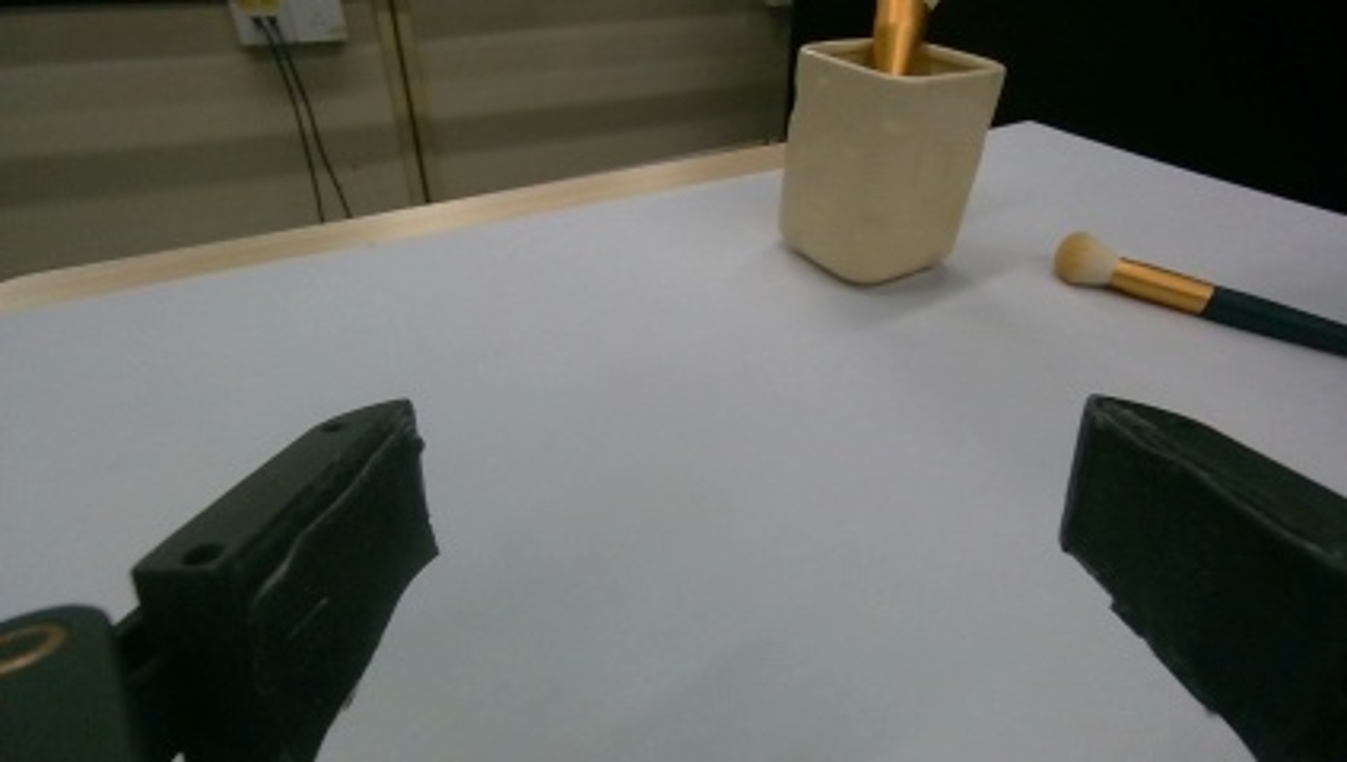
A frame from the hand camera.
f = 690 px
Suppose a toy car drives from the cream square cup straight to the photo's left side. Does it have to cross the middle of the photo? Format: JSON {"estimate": "yes"}
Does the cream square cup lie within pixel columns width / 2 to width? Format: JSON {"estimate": "yes"}
